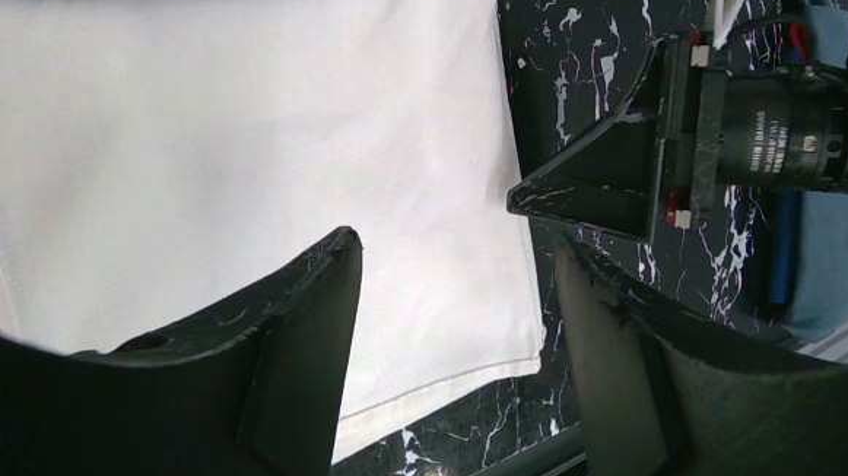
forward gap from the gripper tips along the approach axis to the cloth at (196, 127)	3.7 in
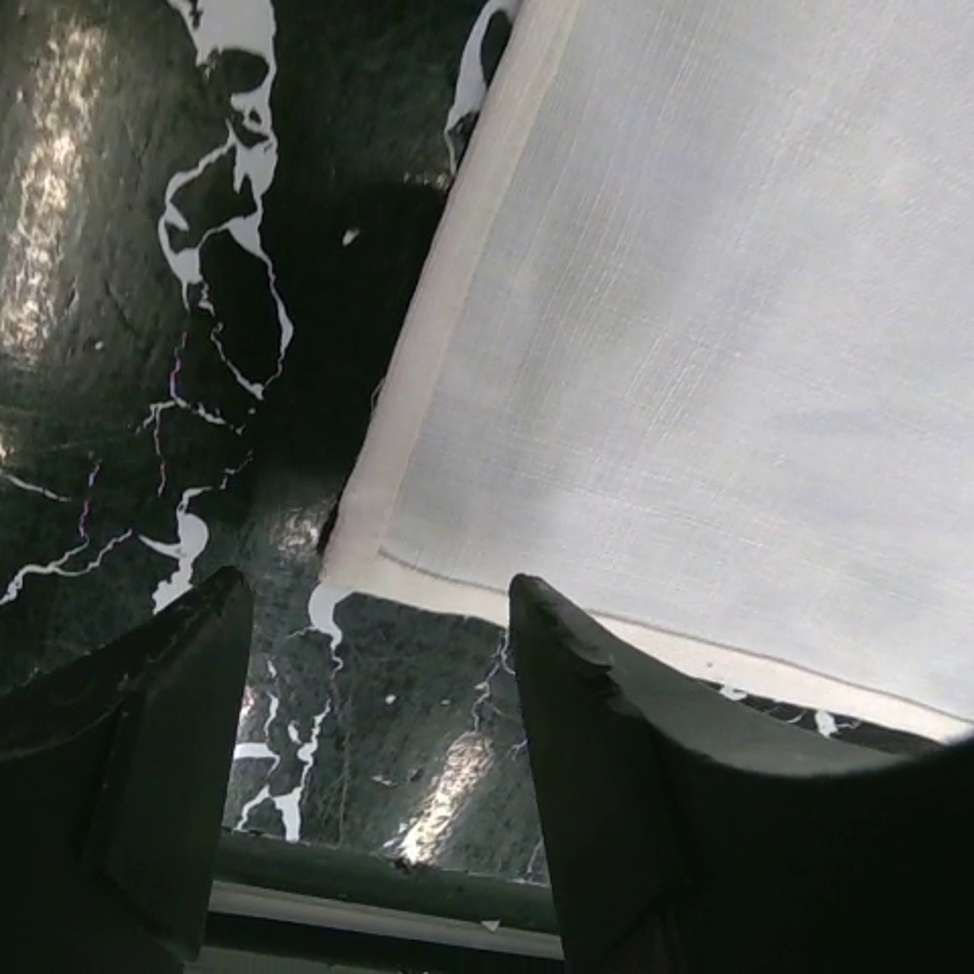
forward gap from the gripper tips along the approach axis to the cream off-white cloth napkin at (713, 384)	1.6 in
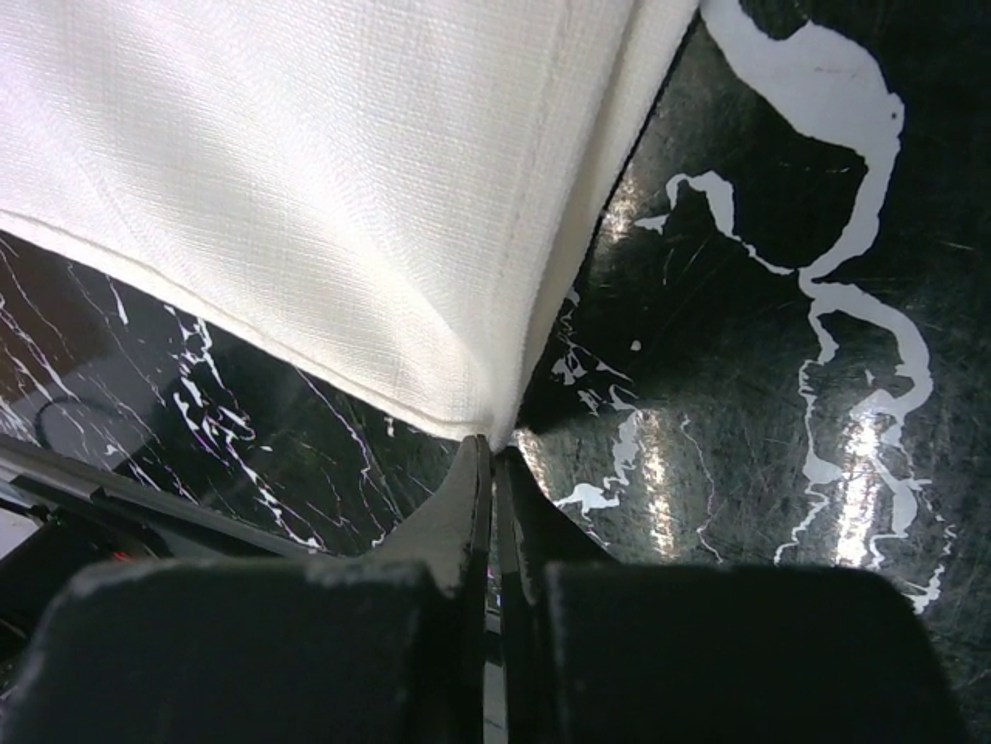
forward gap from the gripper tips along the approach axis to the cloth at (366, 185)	0.9 in
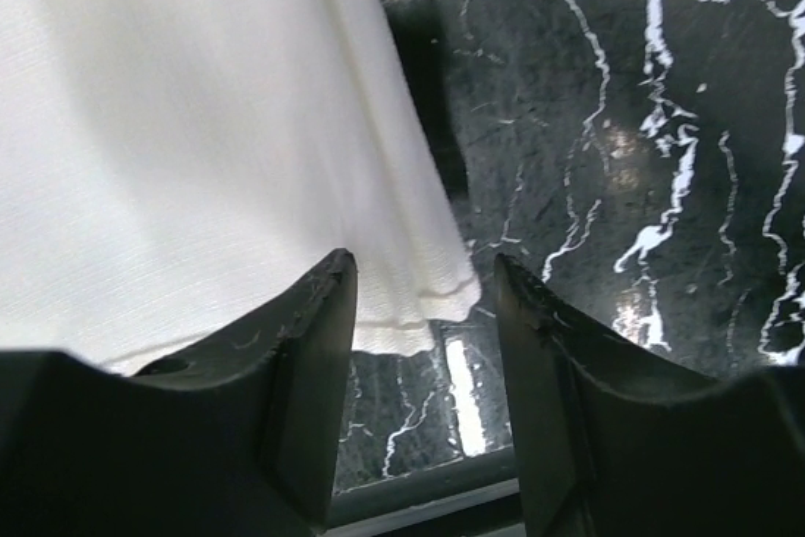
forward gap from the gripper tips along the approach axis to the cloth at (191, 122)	0.9 in
